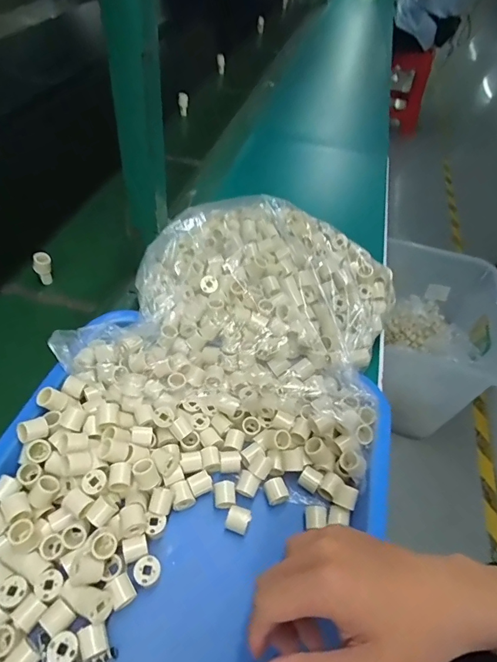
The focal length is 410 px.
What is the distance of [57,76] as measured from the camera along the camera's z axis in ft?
4.494

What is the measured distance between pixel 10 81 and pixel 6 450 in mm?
1489

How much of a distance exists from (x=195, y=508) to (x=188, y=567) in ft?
0.149

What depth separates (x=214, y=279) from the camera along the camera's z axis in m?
0.475

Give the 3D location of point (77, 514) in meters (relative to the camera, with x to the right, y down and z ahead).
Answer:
(-0.138, 0.149, 0.334)

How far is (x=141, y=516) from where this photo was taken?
337 millimetres

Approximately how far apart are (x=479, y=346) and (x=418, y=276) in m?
0.349

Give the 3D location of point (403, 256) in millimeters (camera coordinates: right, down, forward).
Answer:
(528, -254, 1412)

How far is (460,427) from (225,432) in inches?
65.38

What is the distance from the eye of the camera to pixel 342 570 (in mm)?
252

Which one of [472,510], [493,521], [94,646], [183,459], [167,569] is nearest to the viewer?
[94,646]

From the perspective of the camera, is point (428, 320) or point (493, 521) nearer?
point (493, 521)

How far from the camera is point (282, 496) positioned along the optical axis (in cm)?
37.5

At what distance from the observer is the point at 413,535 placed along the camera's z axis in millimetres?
1988

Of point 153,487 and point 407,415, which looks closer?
point 153,487

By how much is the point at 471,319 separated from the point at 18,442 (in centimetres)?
136.7

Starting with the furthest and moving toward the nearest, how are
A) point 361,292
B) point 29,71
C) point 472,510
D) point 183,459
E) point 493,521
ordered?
point 472,510
point 29,71
point 493,521
point 361,292
point 183,459

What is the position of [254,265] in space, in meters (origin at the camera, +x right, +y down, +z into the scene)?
(0.007, -0.076, 0.487)

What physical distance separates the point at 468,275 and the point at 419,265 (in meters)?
0.162

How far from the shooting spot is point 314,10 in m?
1.920

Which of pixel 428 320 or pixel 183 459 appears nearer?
pixel 183 459

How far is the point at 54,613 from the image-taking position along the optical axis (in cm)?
30.3

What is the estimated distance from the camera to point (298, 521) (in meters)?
0.382
